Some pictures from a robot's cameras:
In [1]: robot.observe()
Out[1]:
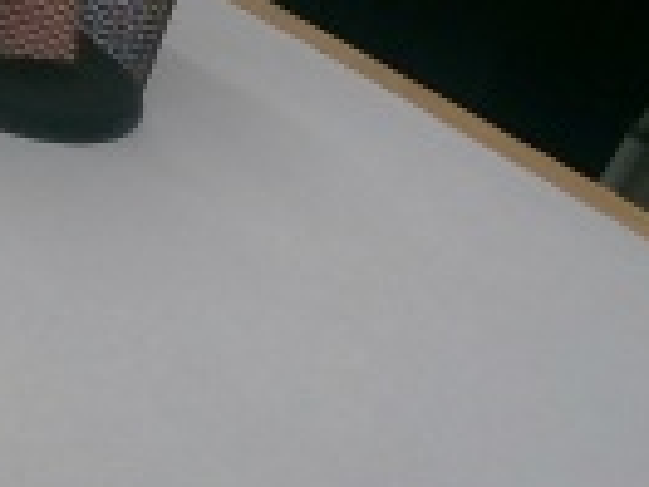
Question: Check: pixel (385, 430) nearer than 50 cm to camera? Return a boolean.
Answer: True

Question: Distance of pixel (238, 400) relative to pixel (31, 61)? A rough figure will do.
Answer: ~13 cm.

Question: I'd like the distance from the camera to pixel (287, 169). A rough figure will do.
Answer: ~37 cm.

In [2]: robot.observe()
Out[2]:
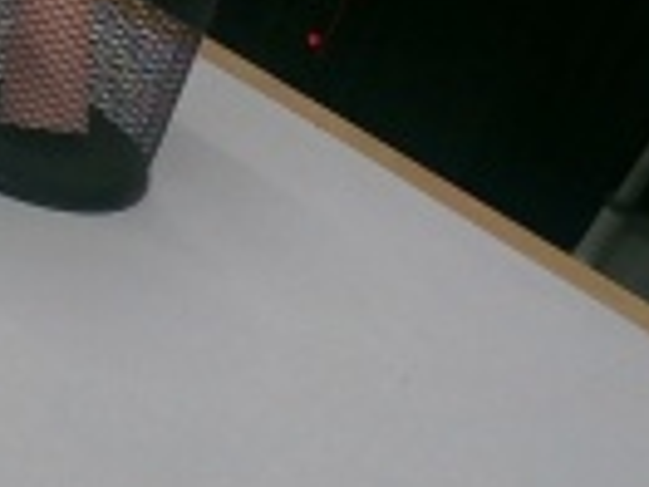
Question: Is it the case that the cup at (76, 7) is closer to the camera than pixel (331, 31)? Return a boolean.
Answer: True

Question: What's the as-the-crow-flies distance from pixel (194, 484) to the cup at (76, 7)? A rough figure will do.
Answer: ~14 cm.

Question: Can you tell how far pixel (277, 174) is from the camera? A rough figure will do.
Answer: ~44 cm.

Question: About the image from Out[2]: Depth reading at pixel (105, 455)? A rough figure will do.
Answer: ~24 cm.

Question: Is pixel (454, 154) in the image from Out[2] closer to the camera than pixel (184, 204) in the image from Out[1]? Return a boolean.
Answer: False

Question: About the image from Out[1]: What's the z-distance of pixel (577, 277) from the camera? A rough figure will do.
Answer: ~39 cm.

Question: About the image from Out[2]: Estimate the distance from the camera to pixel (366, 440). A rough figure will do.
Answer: ~29 cm.

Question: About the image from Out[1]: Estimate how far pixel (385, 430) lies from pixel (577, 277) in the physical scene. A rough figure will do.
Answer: ~15 cm.

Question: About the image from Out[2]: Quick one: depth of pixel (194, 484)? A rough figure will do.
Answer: ~24 cm.

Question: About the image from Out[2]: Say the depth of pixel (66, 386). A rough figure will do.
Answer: ~25 cm.

